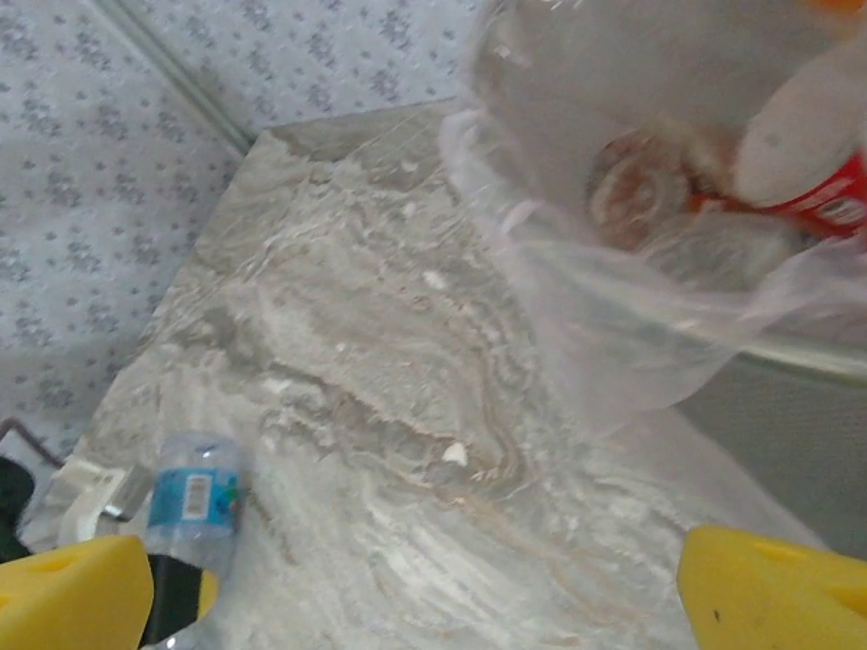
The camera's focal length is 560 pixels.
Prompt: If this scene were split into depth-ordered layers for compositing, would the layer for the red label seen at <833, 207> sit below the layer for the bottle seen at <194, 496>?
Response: No.

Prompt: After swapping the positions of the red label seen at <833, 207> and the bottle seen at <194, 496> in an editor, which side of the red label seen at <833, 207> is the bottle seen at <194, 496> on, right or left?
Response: Right.

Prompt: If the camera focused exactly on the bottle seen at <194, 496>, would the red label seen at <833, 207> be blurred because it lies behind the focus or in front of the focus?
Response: In front of the focus.

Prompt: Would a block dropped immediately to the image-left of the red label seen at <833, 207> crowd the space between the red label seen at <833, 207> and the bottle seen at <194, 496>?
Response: Yes.

